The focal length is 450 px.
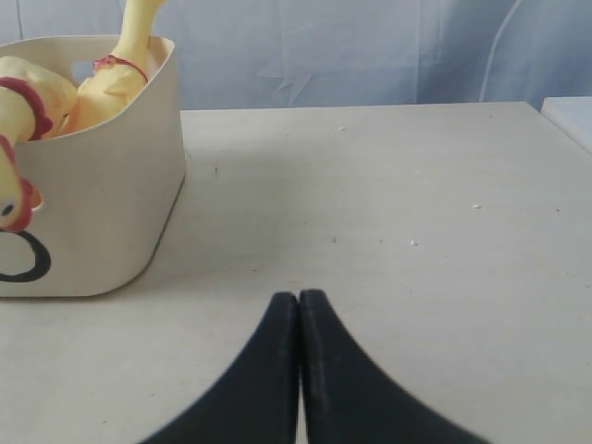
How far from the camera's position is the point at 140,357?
32.0cm

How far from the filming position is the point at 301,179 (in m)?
0.51

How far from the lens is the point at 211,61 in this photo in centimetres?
76.9

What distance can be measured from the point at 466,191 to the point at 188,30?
1.682 feet

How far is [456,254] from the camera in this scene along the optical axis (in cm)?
40.4

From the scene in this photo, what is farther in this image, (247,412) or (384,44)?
(384,44)

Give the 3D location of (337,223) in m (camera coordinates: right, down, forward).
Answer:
(0.041, 0.020, 0.443)

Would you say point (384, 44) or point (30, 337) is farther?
point (384, 44)

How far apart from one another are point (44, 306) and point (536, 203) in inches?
18.21

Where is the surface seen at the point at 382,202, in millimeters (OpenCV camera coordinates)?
(91, -1, 474)

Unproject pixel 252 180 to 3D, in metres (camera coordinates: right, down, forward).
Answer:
(-0.047, -0.025, 0.512)

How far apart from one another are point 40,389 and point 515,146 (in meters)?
0.55

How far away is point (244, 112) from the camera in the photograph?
0.67 m

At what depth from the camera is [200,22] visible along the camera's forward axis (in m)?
0.74

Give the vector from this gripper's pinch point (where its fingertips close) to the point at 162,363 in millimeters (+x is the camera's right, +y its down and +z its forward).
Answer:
(-92, 77, 195)

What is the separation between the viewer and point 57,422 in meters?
0.28

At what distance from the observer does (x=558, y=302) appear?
1.171 feet

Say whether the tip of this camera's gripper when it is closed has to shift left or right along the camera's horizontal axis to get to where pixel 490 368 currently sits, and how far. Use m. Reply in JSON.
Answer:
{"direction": "right", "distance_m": 0.130}

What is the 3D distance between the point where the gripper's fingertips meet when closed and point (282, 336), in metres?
0.03

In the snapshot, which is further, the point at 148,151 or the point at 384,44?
the point at 384,44

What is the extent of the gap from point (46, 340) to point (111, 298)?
5.3 cm

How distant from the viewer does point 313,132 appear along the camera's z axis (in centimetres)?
61.3

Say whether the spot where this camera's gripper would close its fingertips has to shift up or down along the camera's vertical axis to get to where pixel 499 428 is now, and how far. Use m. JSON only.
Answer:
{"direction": "down", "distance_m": 0.101}

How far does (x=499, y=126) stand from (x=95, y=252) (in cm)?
52.6

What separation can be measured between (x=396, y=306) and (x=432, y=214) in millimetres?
135

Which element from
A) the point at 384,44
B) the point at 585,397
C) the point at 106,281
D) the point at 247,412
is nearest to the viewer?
the point at 247,412

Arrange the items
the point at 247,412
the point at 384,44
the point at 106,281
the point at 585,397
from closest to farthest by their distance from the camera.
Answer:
the point at 247,412
the point at 585,397
the point at 106,281
the point at 384,44
